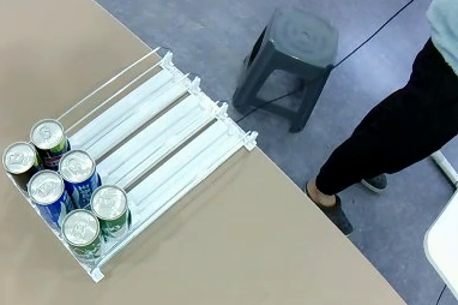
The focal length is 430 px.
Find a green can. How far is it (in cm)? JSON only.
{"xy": [109, 197], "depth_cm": 58.8}
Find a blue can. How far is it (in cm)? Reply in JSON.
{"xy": [77, 166], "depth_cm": 59.8}
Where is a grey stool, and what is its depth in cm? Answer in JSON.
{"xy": [297, 41], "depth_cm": 143.6}
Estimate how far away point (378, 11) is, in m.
2.066
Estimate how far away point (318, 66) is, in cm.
141.6
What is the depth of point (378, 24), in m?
2.036
